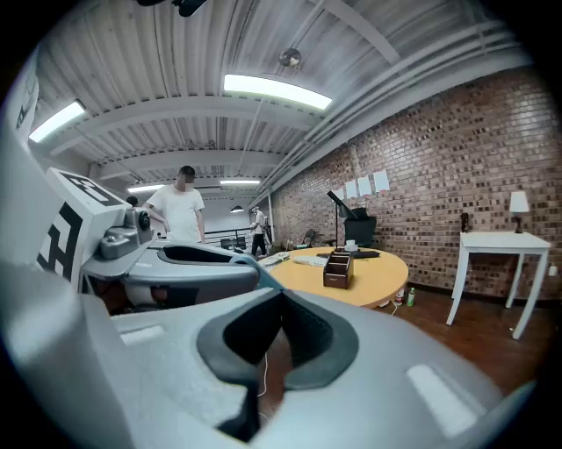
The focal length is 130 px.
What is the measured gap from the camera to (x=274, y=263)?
2.997 ft

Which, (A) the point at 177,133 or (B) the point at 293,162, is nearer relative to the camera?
(A) the point at 177,133

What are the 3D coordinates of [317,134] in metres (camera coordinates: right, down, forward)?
(0.657, -1.668, 2.192)

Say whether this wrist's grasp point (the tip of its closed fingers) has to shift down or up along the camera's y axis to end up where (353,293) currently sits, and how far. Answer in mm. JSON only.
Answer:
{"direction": "down", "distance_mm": 213}

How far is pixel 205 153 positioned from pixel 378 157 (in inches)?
140.45

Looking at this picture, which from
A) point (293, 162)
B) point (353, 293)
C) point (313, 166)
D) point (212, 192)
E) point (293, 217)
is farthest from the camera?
point (212, 192)

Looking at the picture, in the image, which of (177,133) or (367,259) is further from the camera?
(177,133)

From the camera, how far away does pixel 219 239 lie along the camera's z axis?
4.93m

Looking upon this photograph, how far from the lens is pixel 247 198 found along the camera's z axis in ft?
18.54

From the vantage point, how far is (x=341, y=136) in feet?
6.95

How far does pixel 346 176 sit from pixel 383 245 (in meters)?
1.33

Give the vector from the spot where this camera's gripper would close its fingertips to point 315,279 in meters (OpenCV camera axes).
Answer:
(0.169, 0.226, 0.505)

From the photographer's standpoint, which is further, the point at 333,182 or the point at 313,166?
the point at 313,166

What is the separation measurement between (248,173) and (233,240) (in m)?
2.62

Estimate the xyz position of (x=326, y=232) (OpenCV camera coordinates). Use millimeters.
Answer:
(961, 223, 2837)

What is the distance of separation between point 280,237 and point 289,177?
224.2 cm

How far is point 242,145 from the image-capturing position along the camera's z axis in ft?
9.43

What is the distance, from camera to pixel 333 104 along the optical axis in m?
1.78

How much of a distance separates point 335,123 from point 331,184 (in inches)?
45.61

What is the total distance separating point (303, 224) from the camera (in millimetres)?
3602

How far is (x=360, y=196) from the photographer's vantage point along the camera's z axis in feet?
6.58

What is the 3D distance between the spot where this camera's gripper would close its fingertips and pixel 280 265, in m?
0.82

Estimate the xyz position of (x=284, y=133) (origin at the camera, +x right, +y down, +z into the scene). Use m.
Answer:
(0.051, -1.986, 2.628)

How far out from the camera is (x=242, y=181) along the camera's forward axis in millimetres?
3754

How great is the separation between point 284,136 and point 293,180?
52.87 inches

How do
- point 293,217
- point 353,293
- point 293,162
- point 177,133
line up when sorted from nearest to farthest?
1. point 353,293
2. point 177,133
3. point 293,162
4. point 293,217

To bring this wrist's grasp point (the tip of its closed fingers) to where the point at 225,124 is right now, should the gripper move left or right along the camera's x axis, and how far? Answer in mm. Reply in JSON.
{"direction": "left", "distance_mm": 1084}
